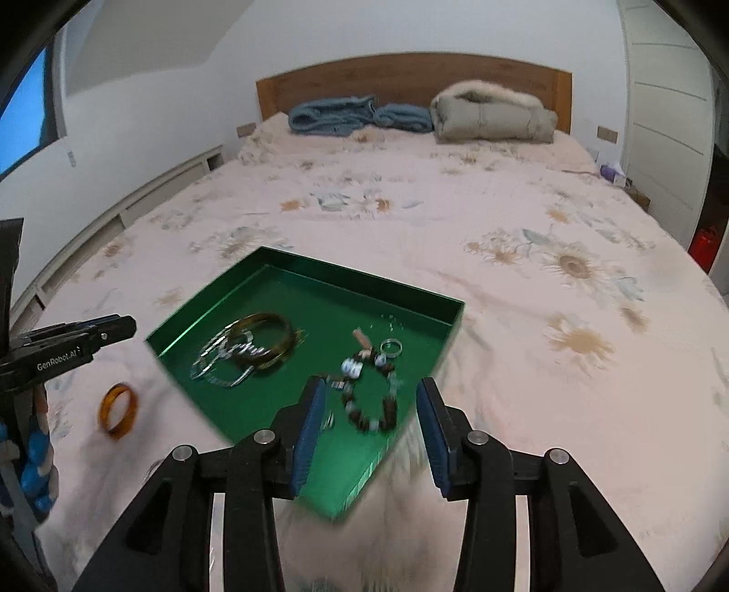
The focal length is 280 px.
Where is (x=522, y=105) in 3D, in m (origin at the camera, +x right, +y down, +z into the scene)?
(0.640, -0.864, 0.820)

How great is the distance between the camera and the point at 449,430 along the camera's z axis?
82mm

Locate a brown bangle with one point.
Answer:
[269, 344]

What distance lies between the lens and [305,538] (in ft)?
0.48

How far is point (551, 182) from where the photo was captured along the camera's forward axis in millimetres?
612

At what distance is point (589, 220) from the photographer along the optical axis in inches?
17.43

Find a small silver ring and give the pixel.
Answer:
[391, 347]

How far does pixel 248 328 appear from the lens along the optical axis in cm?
30.1

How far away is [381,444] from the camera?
19.8 cm

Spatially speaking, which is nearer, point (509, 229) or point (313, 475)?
point (313, 475)

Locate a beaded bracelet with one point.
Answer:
[372, 401]

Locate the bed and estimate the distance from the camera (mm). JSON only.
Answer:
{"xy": [524, 219], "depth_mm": 441}

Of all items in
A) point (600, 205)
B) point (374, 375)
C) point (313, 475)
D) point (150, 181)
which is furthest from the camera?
point (150, 181)

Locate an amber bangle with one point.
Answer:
[120, 411]

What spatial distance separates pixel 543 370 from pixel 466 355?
3.04 inches

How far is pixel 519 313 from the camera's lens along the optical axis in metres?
0.28

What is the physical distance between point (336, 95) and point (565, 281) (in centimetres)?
159.0

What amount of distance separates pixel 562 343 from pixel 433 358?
0.14 m

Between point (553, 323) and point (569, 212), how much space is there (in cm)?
38.5

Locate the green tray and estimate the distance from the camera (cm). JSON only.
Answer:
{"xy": [424, 296], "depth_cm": 28.0}

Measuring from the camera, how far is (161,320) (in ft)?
1.11

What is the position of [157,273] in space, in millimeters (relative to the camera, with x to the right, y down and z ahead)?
(-444, -78, 457)

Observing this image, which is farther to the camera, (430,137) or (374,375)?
(430,137)
